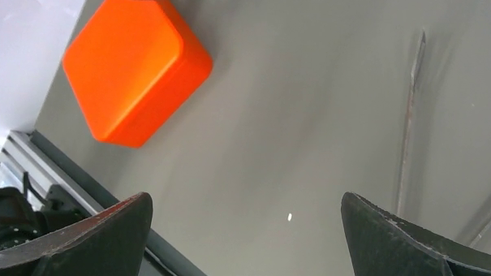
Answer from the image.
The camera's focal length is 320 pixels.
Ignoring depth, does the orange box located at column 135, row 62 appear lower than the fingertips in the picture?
No.
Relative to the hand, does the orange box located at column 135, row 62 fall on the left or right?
Easy: left.
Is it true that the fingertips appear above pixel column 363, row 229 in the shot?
Yes.
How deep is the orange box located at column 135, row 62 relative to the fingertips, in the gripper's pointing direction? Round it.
Roughly 11 in ahead of the tips.
